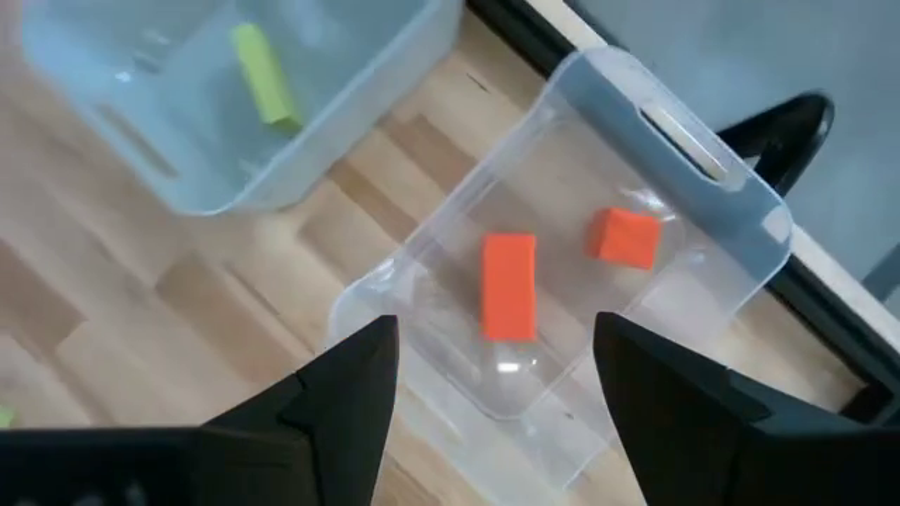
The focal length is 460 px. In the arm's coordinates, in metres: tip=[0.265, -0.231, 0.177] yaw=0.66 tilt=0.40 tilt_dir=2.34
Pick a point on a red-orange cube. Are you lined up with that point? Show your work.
Red-orange cube: at (623, 231)
Where the gripper would land: (488, 297)
Gap right in the picture ~ 0.076 m
Gap up in the picture ~ 0.040 m
Picture right, in the arm's axes = (cos(yaw), sin(yaw)) = (cos(0.66), sin(0.66)) = (0.790, 0.613)
Picture up, in the arm's axes = (-sin(yaw), cos(yaw)) = (-0.613, 0.790)
Move = gap right * picture right + gap up * picture up = 0.076 * (0.790, 0.613) + 0.040 * (-0.613, 0.790) = (0.036, 0.078) m
Target = tip + move = (0.265, -0.231) + (0.036, 0.078) = (0.301, -0.153) m
Length of the move = sqrt(0.036**2 + 0.078**2) = 0.086 m
Lined up (within 0.02 m)? 0.086 >= 0.02, so no
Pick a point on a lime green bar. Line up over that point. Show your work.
Lime green bar: at (263, 75)
Where the gripper would land: (488, 297)
Gap right in the picture ~ -0.133 m
Gap up in the picture ~ 0.130 m
Picture right, in the arm's axes = (cos(yaw), sin(yaw)) = (cos(0.66), sin(0.66)) = (0.790, 0.613)
Picture up, in the arm's axes = (-sin(yaw), cos(yaw)) = (-0.613, 0.790)
Move = gap right * picture right + gap up * picture up = -0.133 * (0.790, 0.613) + 0.130 * (-0.613, 0.790) = (-0.185, 0.021) m
Target = tip + move = (0.265, -0.231) + (-0.185, 0.021) = (0.080, -0.210) m
Length of the move = sqrt((-0.185)**2 + 0.021**2) = 0.186 m
Already lined up (within 0.02 m)? 0.186 >= 0.02, so no
